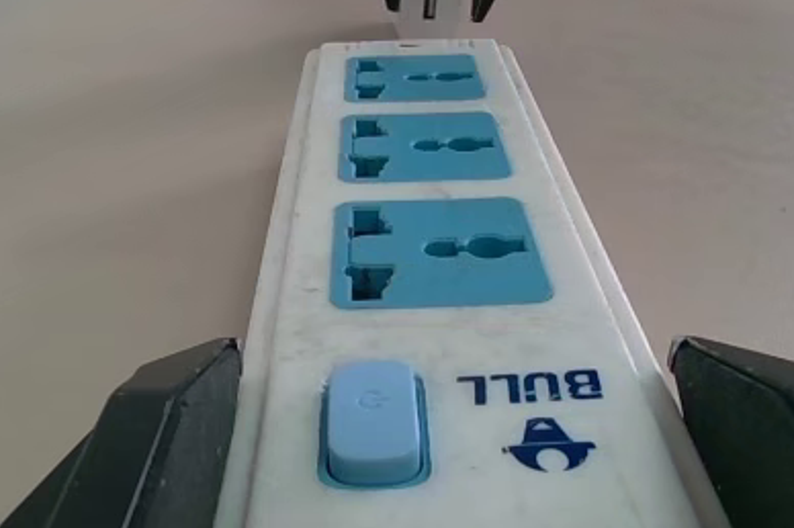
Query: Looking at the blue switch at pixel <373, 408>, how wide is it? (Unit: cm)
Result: approx. 1 centimetre
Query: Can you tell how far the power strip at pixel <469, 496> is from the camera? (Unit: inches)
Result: approx. 3 inches
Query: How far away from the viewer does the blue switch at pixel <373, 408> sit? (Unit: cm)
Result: approx. 10 centimetres
